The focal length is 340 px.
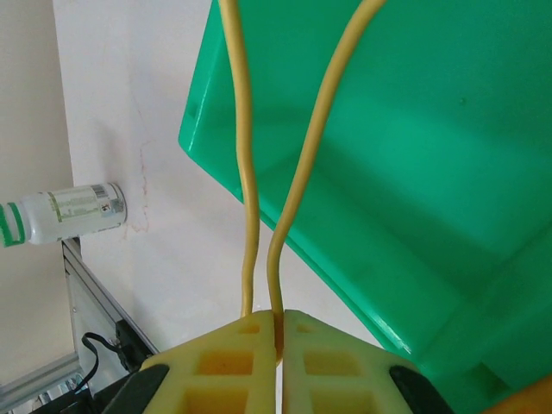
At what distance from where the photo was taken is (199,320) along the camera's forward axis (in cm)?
30.7

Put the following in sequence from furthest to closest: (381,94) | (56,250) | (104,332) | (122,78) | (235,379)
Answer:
(56,250) > (104,332) > (122,78) > (381,94) > (235,379)

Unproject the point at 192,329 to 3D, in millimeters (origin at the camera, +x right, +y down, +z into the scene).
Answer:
(-77, 116, 320)

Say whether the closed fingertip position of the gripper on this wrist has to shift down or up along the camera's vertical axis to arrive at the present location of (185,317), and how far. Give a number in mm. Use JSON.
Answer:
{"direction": "down", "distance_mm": 73}

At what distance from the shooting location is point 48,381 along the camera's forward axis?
64.2 centimetres

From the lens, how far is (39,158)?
49.0 cm

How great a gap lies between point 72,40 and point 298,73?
0.350 m

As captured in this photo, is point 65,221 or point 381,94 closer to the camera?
point 381,94

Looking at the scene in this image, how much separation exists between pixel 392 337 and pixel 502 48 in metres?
0.107

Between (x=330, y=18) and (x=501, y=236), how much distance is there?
0.339 feet

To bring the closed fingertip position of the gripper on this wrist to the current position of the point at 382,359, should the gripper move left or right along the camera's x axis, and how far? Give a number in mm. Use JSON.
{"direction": "right", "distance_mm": 20}

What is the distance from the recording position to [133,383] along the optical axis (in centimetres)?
5.9

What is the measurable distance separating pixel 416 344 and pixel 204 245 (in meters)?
0.190

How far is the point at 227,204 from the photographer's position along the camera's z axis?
24.2cm

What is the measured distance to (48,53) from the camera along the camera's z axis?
17.67 inches

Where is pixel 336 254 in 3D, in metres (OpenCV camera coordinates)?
(0.025, 0.019, 0.137)

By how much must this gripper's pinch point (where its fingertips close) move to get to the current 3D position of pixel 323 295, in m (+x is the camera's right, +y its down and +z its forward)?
(0.027, 0.018, 0.106)

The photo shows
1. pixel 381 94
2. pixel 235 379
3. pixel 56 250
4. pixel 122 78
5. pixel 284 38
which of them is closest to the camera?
pixel 235 379

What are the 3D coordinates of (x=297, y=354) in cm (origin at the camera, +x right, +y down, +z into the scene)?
(0.5, 3.0, 6.8)

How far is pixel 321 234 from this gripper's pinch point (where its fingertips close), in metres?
0.057

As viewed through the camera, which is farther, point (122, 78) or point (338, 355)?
point (122, 78)

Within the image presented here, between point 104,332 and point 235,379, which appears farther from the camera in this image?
point 104,332

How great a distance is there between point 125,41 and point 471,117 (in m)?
0.282

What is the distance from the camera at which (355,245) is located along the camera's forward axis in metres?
0.143

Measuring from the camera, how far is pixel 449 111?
0.130m

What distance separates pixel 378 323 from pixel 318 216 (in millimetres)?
50

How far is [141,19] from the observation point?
0.266 meters
